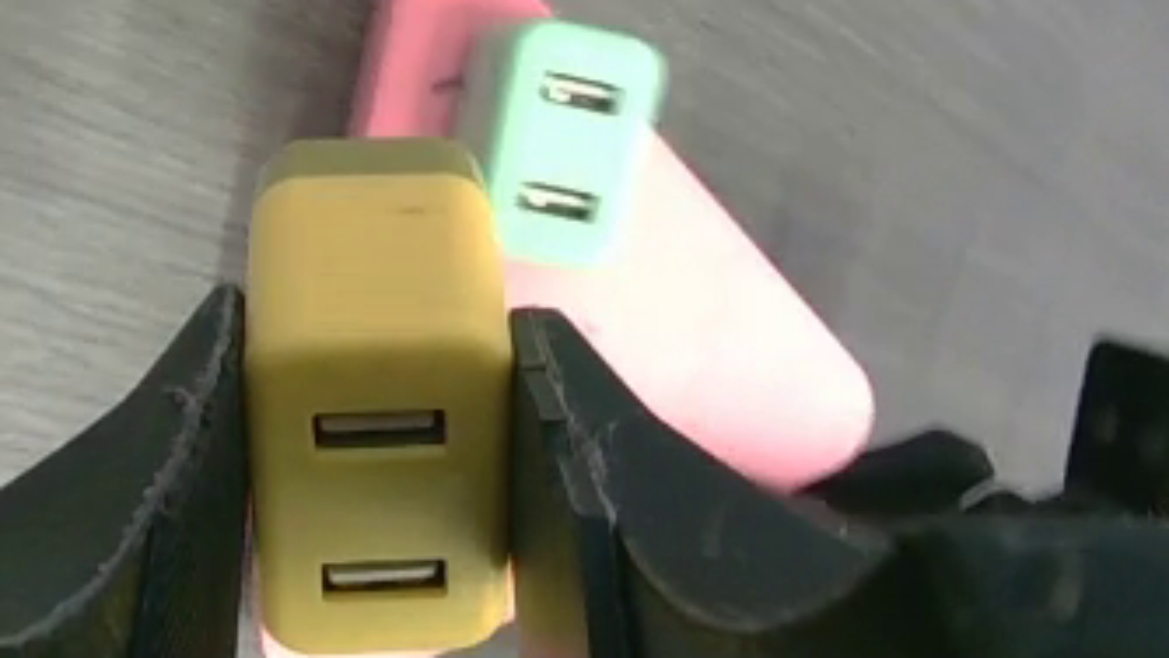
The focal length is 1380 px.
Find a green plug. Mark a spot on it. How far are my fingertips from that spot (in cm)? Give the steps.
Where the fingertips would meet: at (392, 340), depth ≈ 14.9 cm
Green plug: at (561, 138), depth ≈ 22.5 cm
Forward = object depth - fingertip depth = 22.5 - 14.9 = 7.6 cm
Right of the fingertips ≈ 2.6 cm
Down from the fingertips ≈ -2.4 cm
Straight-line distance = sqrt(forward^2 + right^2 + down^2) = sqrt(7.6^2 + 2.6^2 + (-2.4)^2) = 8.4 cm
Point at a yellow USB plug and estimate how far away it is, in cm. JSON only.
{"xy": [379, 393], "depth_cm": 12.7}
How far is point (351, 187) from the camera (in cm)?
14.8
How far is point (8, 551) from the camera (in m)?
0.082
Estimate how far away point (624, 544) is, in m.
0.084
